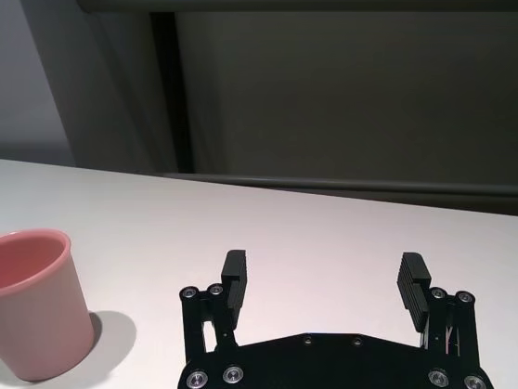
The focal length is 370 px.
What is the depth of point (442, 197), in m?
0.873
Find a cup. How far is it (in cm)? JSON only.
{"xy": [38, 300], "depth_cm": 21.1}
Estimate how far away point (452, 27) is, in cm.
75.7
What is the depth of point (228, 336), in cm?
12.8
